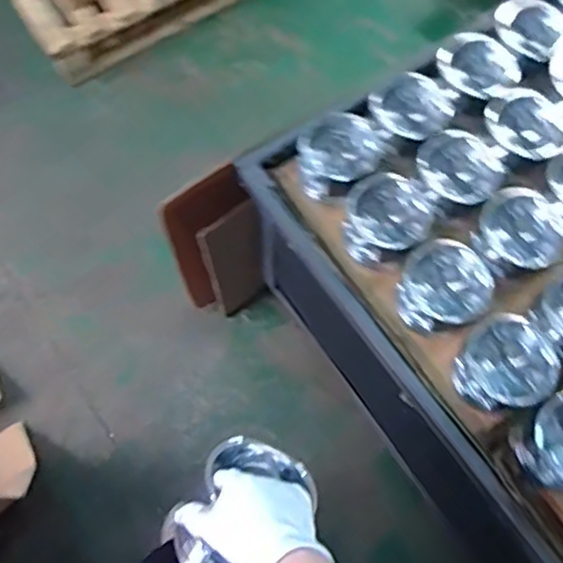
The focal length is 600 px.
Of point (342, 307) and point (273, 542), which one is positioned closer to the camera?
point (273, 542)

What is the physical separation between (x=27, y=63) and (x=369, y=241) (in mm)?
1485

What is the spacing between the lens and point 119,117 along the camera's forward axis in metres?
1.82

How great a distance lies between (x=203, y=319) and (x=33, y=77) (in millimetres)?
952

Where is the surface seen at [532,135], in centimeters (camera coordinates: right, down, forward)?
(39.0, -22.7, 92.3)

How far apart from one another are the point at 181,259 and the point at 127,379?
0.57 m

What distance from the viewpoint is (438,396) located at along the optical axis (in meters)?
0.87

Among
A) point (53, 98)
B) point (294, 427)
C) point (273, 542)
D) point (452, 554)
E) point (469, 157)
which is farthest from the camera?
point (53, 98)

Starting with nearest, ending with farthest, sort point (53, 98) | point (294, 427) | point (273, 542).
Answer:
point (273, 542) → point (294, 427) → point (53, 98)

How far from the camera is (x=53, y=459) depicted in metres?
1.44

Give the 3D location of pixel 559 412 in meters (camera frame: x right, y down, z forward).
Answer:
(0.348, 0.165, 0.744)

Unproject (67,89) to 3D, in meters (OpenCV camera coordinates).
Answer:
(-0.637, -0.572, 1.798)

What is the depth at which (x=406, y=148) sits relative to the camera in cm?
91.3

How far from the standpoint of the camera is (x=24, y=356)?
4.933 feet

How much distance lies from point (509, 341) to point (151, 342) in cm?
96.6

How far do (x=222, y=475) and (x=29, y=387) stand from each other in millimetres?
1093

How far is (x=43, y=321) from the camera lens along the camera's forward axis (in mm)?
1546

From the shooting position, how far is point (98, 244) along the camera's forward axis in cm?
178.5

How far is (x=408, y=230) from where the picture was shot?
2.858 feet

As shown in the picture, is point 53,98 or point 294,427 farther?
point 53,98

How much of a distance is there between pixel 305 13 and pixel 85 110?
72.6 centimetres

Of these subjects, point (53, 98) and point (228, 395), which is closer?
point (228, 395)

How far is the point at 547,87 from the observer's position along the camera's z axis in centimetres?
94.3
